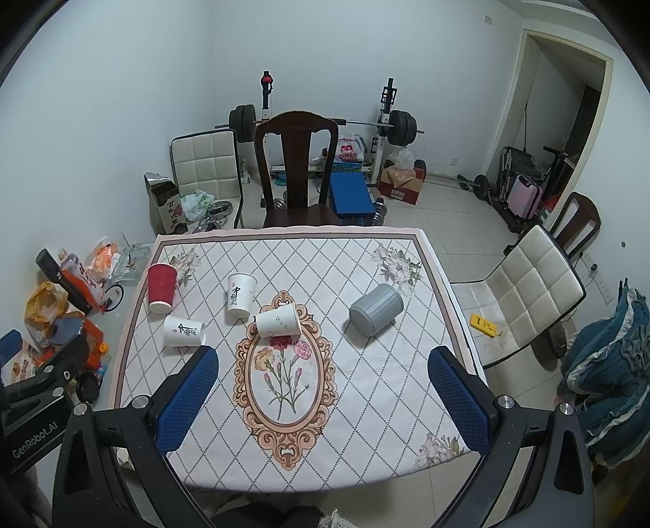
Prompt: In a pixel editor, which arrow, right or left, would you hold to drag a marker placed on the red cup located at (161,275) over to the plain white cup located at (280,321)?
Response: right

Prompt: If one person said the plain white cup located at (280,321) is left of the red cup located at (161,275) and another said the red cup located at (161,275) is left of the plain white cup located at (280,321), which claim would be right, the second claim or the first claim?
Response: the second claim

Prompt: Imagine wiping the image blank with a sideways stroke beginning at the left border. Does the white printed cup located at (179,332) vanish ahead of the centre point?
Response: yes

